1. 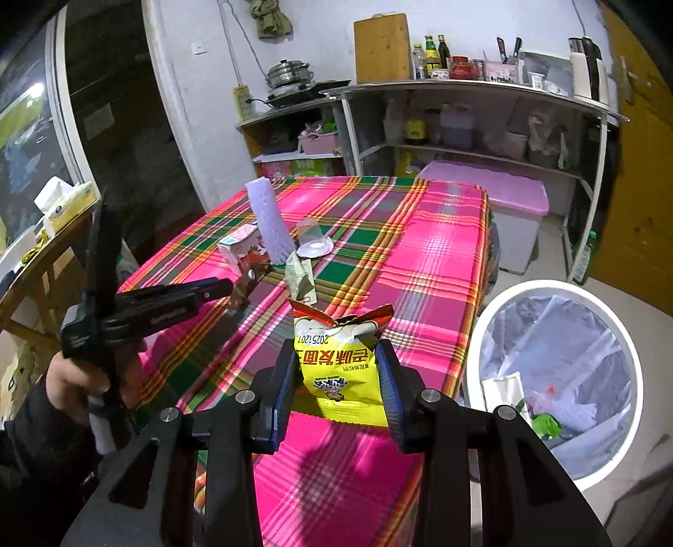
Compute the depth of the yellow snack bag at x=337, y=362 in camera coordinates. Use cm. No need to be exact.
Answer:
Approximately 11 centimeters.
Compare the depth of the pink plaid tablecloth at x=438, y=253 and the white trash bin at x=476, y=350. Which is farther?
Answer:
The pink plaid tablecloth, by depth.
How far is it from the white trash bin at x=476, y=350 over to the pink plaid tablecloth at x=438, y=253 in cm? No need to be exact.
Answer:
They're about 12 centimeters apart.
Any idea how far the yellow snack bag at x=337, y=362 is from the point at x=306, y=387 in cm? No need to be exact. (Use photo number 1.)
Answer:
Roughly 2 centimeters in a straight line.
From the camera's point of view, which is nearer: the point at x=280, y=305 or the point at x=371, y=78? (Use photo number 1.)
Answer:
The point at x=280, y=305, it seems.
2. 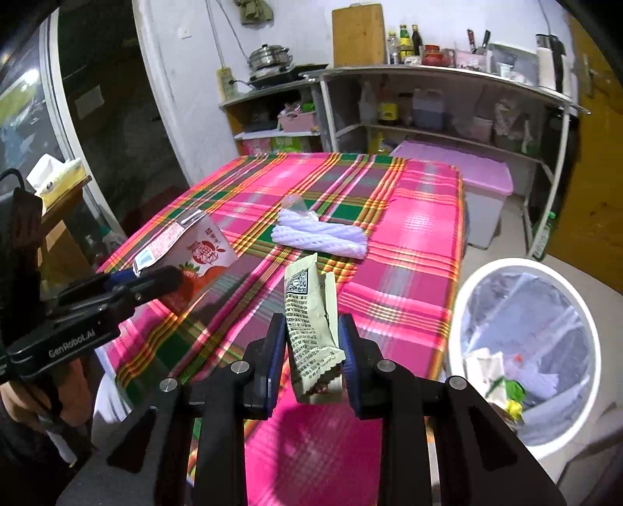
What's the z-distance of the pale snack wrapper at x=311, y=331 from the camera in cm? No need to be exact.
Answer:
12 centimeters, roughly.
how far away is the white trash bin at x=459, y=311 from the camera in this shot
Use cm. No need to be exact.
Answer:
Its depth is about 20 centimeters.
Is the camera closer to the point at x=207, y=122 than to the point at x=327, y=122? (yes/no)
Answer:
No
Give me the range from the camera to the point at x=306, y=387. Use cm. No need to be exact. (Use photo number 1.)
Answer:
11 centimeters from the camera.
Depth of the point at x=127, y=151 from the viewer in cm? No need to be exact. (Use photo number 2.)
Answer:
Looks like 213 centimeters.
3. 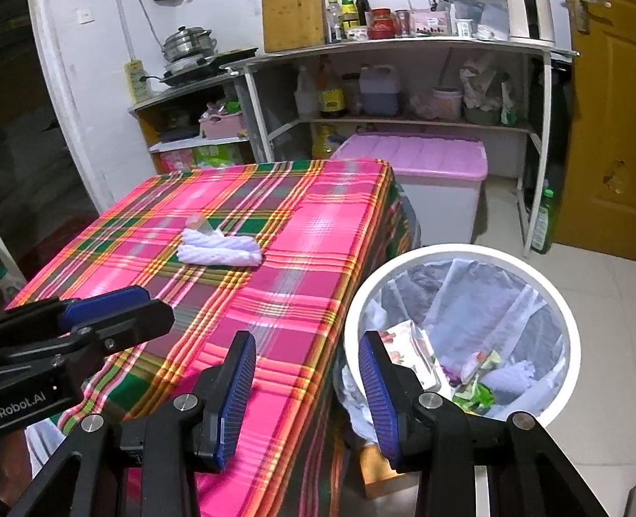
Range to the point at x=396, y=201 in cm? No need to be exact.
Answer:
The point at x=396, y=201 sits about 54 centimeters away.
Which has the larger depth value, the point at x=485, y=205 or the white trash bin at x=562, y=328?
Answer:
The point at x=485, y=205 is the farther one.
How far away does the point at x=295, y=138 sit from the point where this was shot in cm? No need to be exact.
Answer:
Somewhere near 140 centimeters.
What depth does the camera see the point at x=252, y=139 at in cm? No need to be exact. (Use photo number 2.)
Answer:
I'd estimate 134 centimeters.
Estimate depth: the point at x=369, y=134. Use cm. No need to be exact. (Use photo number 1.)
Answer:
Close to 108 centimeters.
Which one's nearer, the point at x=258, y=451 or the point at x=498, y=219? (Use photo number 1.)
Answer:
the point at x=258, y=451
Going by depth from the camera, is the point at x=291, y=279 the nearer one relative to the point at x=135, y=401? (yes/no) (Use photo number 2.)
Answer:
Yes
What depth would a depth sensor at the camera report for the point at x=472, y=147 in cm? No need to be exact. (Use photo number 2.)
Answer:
The camera is 86 centimeters from the point at x=472, y=147.
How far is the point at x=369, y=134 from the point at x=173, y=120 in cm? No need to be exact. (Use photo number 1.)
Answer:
Somewhere around 108 centimeters.
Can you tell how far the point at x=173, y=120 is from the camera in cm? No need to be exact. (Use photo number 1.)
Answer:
I'd say 102 centimeters.
